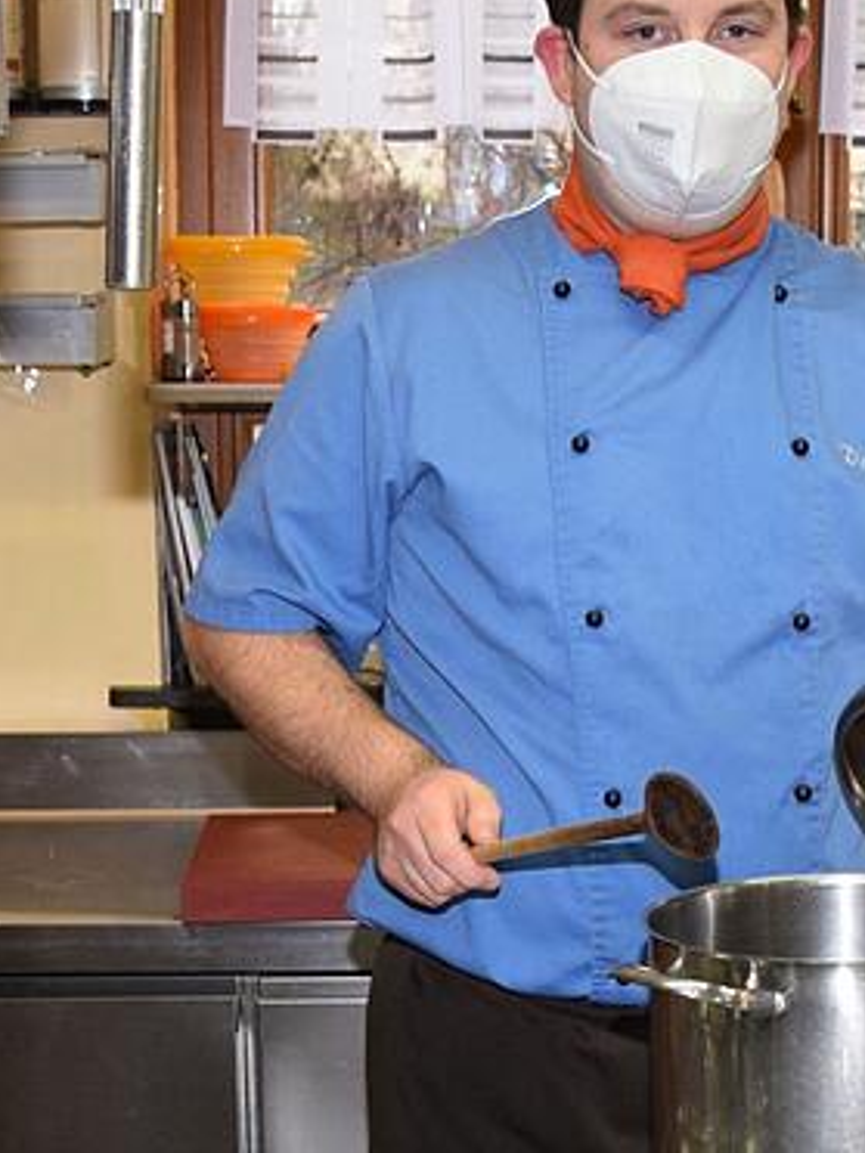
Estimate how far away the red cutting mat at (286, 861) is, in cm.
240.6
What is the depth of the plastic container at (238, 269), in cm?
271.7
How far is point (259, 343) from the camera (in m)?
2.686
